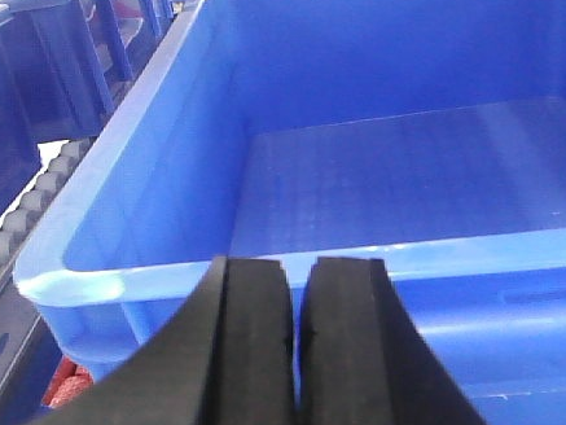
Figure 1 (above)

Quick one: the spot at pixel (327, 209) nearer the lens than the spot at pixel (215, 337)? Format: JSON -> {"value": false}
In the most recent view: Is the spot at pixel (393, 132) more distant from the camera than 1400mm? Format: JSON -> {"value": false}
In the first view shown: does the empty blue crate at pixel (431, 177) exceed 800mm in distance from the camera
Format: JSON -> {"value": false}
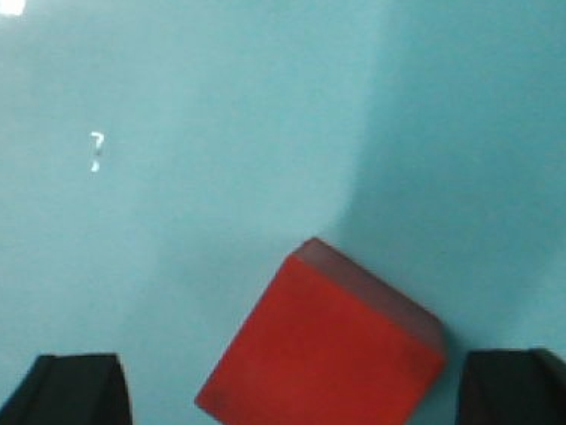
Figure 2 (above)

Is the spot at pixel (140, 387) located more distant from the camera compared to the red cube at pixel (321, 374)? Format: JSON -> {"value": true}
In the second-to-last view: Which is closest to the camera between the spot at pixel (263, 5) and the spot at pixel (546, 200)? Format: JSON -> {"value": "spot at pixel (546, 200)"}
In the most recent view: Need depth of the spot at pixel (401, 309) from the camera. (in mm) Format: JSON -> {"value_mm": 156}
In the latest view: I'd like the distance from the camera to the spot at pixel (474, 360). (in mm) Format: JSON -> {"value_mm": 107}
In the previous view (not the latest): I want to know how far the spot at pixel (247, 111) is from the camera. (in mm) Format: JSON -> {"value_mm": 598}
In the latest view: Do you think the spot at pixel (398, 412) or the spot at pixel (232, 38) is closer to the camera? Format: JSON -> {"value": "spot at pixel (398, 412)"}
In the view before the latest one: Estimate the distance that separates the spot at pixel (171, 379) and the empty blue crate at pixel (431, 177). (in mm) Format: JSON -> {"value_mm": 457}
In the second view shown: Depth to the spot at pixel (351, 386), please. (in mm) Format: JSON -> {"value_mm": 141}
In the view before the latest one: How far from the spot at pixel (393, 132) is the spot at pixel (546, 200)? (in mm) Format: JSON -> {"value_mm": 164}
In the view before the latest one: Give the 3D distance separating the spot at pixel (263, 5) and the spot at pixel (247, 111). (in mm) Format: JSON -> {"value_mm": 99}
